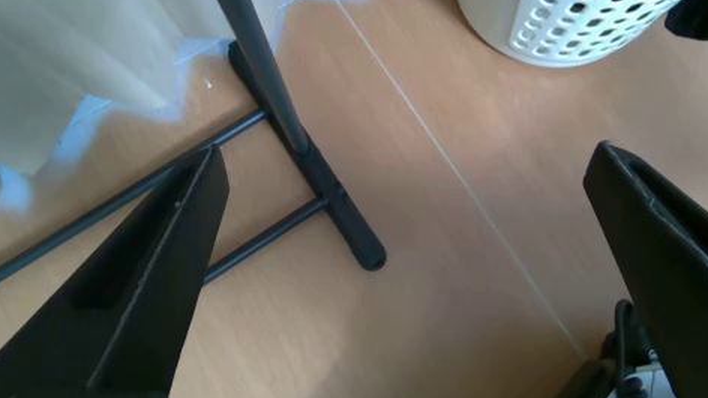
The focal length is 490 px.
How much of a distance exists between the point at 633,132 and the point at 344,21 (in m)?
0.488

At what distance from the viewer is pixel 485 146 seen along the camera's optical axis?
0.742 metres

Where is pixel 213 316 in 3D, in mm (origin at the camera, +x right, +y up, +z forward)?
(-197, -164, 708)

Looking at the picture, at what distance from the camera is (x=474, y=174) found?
0.734 metres

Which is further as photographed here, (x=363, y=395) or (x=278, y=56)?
(x=278, y=56)

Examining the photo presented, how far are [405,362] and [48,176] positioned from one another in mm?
595

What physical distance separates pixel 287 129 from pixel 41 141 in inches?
14.40

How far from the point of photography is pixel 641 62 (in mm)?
762

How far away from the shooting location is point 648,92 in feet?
2.468

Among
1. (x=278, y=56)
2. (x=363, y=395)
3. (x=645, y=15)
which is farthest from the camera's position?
(x=278, y=56)

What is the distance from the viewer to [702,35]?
585mm

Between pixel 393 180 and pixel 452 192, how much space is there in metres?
0.089

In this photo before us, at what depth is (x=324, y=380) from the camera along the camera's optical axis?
68.7 cm

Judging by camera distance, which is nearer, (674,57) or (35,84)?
(35,84)

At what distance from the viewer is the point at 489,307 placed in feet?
2.287

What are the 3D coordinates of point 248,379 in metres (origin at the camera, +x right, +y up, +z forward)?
(-0.144, -0.246, 0.690)

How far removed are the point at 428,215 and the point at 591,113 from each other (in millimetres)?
305

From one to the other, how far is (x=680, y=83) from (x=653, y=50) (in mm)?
68

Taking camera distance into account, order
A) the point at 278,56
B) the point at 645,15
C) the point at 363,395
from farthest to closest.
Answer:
1. the point at 278,56
2. the point at 363,395
3. the point at 645,15

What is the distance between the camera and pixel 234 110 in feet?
2.514

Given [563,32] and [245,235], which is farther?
[245,235]

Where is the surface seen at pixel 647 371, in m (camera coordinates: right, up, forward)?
(0.278, -0.164, 0.460)

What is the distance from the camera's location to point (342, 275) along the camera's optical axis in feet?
2.336
